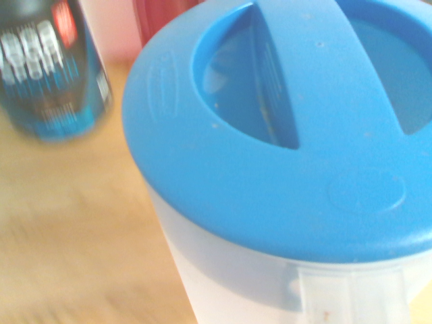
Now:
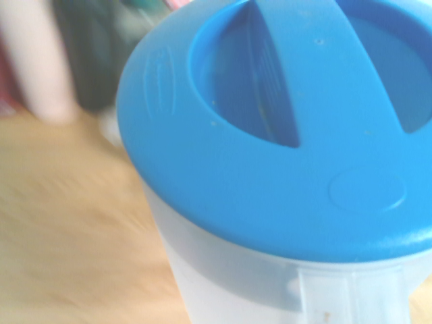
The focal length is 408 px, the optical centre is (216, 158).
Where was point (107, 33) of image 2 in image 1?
out of view
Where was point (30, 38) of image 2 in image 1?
out of view
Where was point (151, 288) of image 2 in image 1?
out of view
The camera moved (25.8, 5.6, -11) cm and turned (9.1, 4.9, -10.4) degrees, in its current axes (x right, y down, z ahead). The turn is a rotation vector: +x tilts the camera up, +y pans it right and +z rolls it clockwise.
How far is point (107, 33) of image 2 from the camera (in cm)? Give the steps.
Same point in image 1: out of view, so can't triangulate
Depth by eye ~ 57.8 cm
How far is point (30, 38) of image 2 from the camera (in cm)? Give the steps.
Same point in image 1: out of view, so can't triangulate
Depth by eye ~ 56.3 cm
